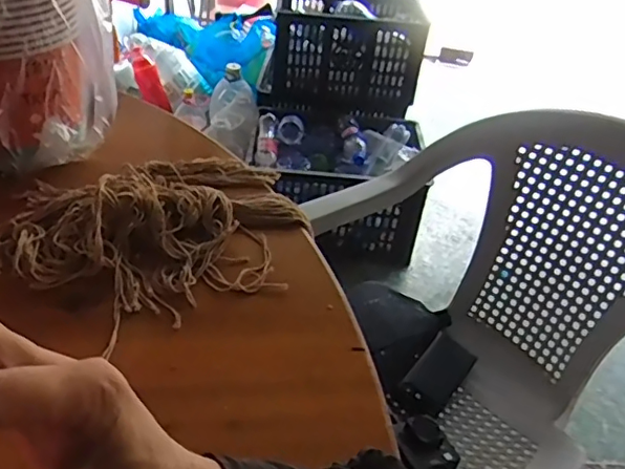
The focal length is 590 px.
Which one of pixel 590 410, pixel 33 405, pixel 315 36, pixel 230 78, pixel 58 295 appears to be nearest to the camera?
pixel 33 405

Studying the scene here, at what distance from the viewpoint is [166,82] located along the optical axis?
6.833 feet

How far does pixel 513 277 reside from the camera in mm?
954

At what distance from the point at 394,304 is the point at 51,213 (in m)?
0.598

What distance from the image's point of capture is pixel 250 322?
0.495 m

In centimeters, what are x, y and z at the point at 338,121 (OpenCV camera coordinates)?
(7.4, -34.1, 176.9)

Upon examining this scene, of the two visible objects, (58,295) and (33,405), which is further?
(58,295)

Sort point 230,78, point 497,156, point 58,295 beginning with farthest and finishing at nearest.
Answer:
point 230,78 → point 497,156 → point 58,295

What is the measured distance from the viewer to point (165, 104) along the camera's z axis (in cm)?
203.7

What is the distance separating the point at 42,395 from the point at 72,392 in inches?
0.42

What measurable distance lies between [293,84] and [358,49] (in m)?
0.223

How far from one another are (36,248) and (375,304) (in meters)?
0.599

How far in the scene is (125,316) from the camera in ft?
1.574

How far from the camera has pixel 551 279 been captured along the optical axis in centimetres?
91.6

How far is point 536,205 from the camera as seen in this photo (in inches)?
35.65

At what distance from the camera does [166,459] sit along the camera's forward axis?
22.4 centimetres

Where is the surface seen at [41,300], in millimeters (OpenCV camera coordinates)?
(-228, 56, 478)

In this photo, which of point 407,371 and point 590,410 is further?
point 590,410

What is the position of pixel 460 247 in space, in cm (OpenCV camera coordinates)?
(44.5, 3.7, 182.3)

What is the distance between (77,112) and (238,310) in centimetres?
31.4

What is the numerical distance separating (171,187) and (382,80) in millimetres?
1294

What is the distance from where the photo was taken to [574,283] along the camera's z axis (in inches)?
34.94

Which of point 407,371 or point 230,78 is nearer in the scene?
point 407,371
